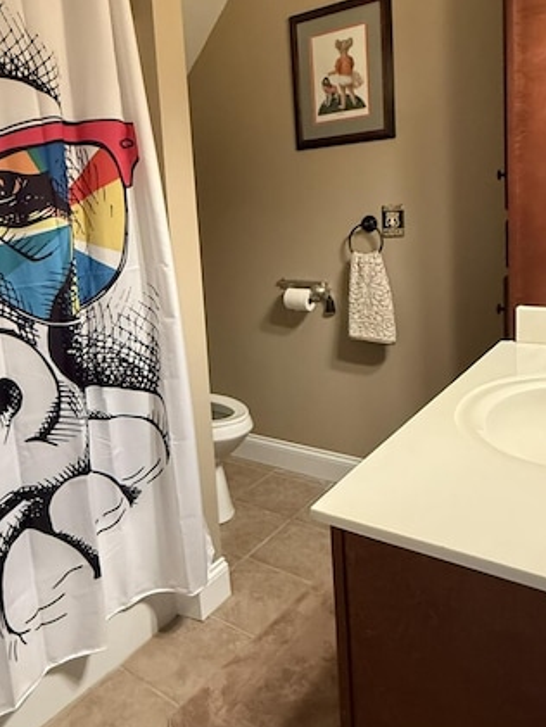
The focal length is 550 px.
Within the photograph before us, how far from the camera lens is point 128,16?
1204mm

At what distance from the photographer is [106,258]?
1304 mm

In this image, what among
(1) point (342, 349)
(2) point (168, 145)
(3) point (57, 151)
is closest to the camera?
(3) point (57, 151)

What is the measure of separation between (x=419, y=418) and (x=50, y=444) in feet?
2.67

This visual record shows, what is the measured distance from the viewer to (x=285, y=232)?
7.52ft

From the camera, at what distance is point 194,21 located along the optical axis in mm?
2107

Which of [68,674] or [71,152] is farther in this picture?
[68,674]

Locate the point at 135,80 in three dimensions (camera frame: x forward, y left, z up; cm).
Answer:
(124, 34, 70)

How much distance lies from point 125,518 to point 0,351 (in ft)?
1.85

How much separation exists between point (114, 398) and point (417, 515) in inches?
34.4

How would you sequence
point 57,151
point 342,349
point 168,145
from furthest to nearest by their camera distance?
1. point 342,349
2. point 168,145
3. point 57,151

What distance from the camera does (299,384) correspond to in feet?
8.13

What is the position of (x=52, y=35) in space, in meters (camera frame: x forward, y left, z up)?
(1.13, 0.50, 0.75)

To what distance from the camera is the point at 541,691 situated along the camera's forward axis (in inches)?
27.1

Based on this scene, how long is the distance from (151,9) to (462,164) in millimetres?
1106

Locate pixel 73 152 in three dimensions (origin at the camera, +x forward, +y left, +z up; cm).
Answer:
(121, 47, 50)

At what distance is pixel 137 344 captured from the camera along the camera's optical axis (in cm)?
140

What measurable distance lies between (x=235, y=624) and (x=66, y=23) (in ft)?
5.62

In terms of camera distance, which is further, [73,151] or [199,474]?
[199,474]

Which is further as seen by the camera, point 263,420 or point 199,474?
point 263,420

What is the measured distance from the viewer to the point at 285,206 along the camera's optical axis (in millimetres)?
2249

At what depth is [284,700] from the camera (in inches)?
60.1

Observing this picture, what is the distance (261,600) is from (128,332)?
1.00 m
